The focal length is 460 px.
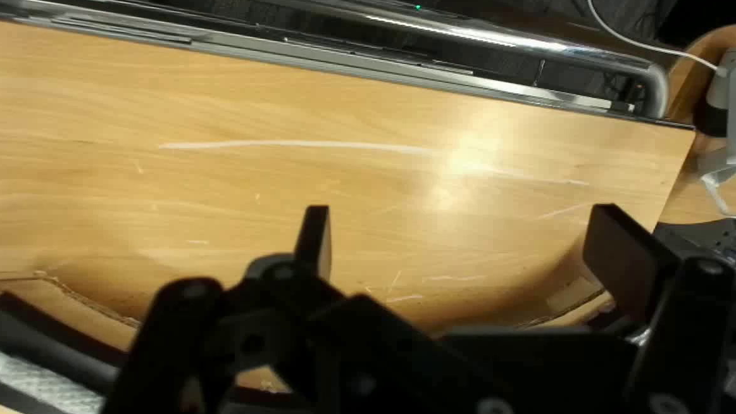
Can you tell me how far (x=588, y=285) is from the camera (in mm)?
539

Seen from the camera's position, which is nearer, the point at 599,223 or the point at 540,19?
the point at 599,223

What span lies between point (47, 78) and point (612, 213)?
1.169ft

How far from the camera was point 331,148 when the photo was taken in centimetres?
39.3

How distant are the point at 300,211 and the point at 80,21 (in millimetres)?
207

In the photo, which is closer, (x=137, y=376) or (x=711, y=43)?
(x=137, y=376)

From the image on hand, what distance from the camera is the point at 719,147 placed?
53.2 centimetres

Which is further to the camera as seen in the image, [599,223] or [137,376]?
[599,223]

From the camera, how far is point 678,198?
1.870 feet

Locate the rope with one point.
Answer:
(47, 384)

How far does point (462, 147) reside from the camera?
42.8 centimetres

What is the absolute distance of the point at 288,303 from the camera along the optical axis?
0.10 meters

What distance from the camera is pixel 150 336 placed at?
0.09 m

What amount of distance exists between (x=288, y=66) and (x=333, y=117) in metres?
0.05

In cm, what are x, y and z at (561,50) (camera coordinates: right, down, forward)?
(19.2, -15.5, 44.9)

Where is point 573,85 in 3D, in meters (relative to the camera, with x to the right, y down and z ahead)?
(0.212, -0.125, 0.466)

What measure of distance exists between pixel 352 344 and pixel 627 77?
512 mm

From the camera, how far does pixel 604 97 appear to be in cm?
47.6
